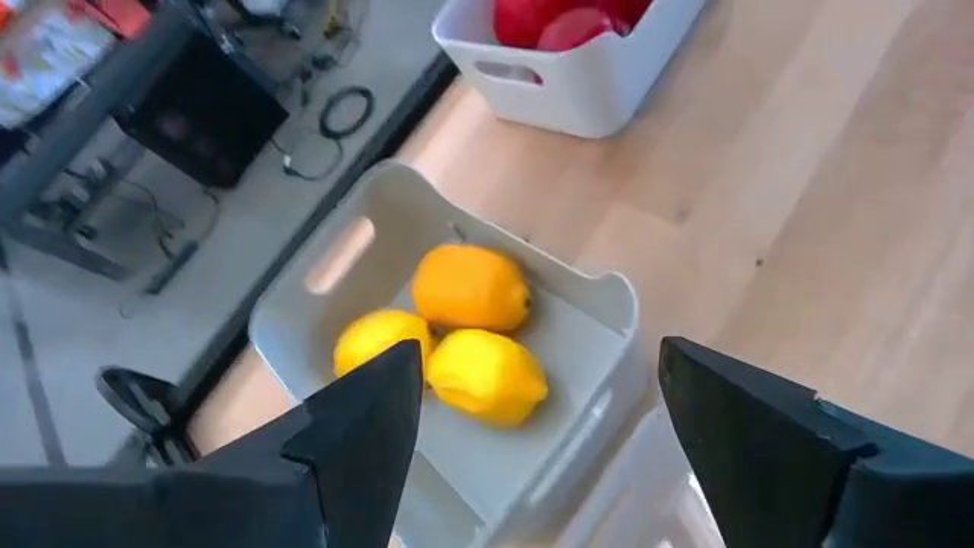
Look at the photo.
Prompt: how far is the yellow lemon at pixel (484, 373) away from the gripper tips
In inches, please. Leave out the unit.
Response: 5.8

Prompt: The red fruit at pixel (556, 37) sideways from the fingers: how far, in inches?
Response: right by 1.2

Prompt: Which way is the white basket at pixel (583, 101) from the fingertips, left or right, and how far, in inches?
Response: right by 1.9

Prompt: How far is it, along the gripper's heading, from the fingertips to the white basket at pixel (583, 101), in inches? Leave out the unit.
Response: 9.2

